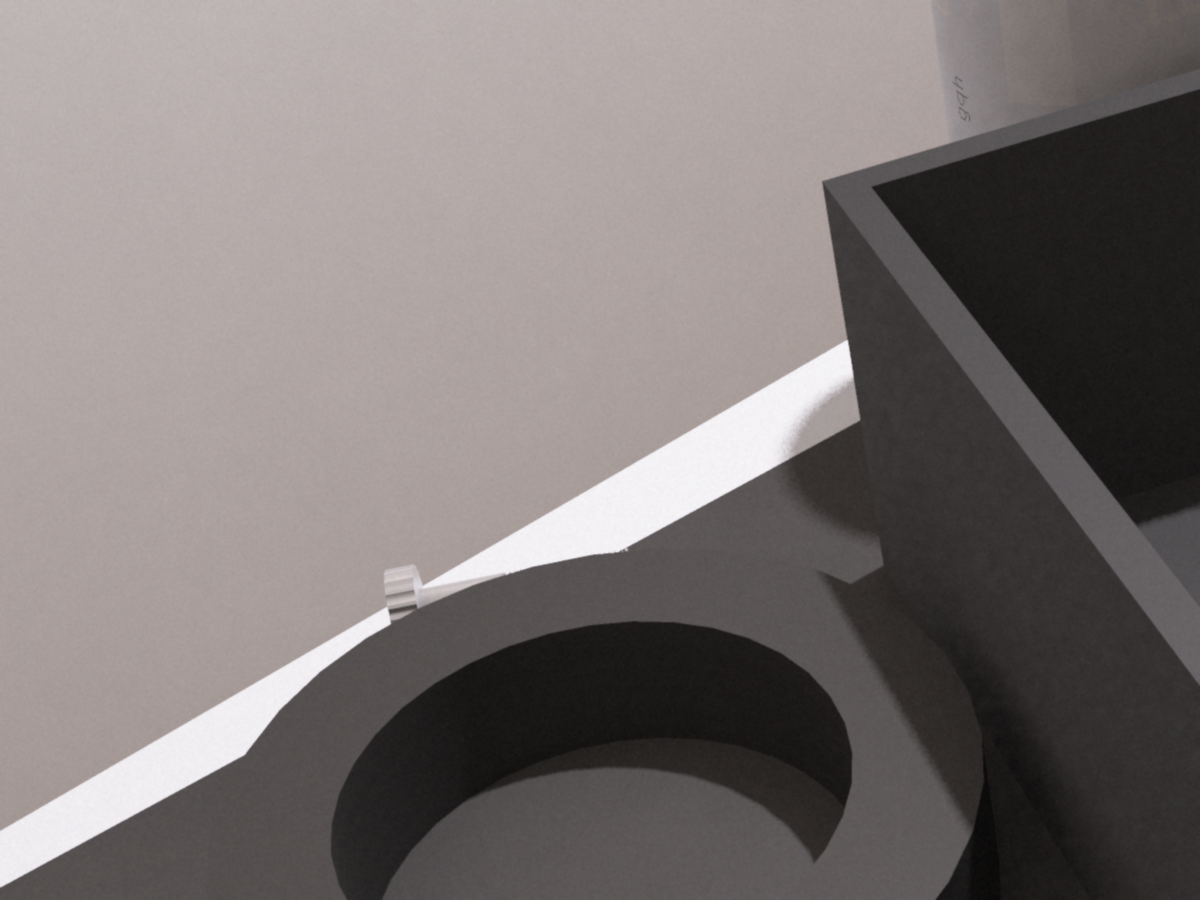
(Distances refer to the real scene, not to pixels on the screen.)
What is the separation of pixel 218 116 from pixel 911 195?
45.1cm

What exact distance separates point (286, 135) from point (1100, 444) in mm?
448

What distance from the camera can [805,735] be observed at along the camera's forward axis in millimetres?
403

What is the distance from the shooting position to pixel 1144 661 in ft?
1.035

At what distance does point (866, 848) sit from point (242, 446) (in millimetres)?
538

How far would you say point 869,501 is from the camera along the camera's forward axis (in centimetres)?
46.5

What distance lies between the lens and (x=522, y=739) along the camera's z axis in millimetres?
420

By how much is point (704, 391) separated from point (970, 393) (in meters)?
0.628

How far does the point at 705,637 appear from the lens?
1.334 ft

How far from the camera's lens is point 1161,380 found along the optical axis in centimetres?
43.6

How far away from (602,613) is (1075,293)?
0.091m

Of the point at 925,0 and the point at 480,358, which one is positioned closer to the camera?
the point at 480,358

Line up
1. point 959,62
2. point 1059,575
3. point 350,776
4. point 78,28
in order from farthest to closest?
point 78,28, point 959,62, point 350,776, point 1059,575

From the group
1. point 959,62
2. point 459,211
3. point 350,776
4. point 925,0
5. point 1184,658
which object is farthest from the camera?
point 925,0

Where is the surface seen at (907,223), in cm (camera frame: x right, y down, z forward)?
(4.7, -3.5, 40.8)

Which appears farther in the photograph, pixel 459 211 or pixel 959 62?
pixel 459 211

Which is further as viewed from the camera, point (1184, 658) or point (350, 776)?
point (350, 776)

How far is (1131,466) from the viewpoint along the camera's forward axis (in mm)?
444

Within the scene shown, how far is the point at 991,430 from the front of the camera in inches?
13.89

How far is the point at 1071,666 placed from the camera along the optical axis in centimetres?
34.9

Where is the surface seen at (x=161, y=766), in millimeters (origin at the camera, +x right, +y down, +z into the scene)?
(-73, 53, 443)

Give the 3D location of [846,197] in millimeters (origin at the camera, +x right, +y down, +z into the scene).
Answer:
(37, -38, 402)

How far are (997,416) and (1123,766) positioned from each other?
0.048 meters
